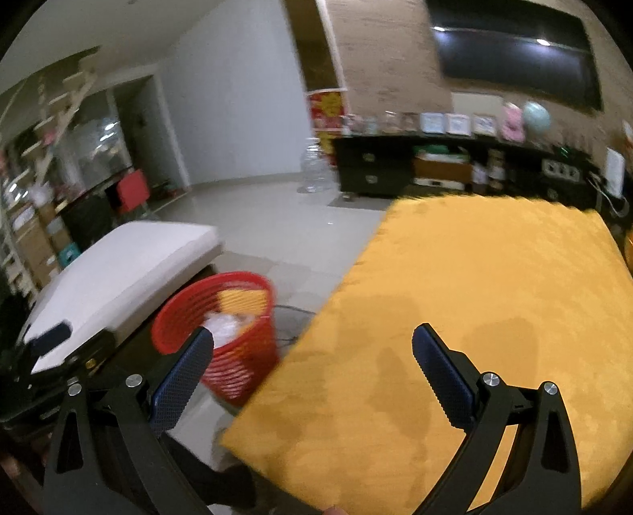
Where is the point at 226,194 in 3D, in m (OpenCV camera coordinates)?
(-1.006, -0.712, 2.595)

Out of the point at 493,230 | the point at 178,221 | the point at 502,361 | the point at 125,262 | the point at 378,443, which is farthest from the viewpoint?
the point at 178,221

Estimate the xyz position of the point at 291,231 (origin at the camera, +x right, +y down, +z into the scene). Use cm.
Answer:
(-14.6, -15.0, 145.4)

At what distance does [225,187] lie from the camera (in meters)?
2.89

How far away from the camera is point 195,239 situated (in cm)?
58.2

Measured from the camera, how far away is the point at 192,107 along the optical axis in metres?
2.44

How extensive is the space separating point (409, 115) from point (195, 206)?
2.35 m

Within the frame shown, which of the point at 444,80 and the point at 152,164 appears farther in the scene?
the point at 152,164

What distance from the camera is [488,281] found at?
29.7cm

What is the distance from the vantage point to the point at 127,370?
43.2 cm

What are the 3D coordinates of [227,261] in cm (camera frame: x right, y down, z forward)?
(-49.8, 2.3, 133.3)

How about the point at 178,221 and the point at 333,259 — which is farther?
the point at 178,221

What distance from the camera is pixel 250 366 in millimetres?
324

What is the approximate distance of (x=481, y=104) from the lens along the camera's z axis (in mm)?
1117

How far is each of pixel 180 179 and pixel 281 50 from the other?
8.697 feet

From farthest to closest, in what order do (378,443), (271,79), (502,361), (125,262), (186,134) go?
(186,134), (271,79), (125,262), (502,361), (378,443)

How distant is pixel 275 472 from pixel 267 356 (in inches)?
7.73

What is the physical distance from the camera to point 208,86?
2.15m

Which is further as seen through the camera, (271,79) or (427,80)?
(271,79)

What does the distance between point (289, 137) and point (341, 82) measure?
747mm

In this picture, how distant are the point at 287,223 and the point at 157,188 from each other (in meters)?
3.41

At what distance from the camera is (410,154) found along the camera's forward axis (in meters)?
1.26

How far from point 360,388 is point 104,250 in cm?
95.9
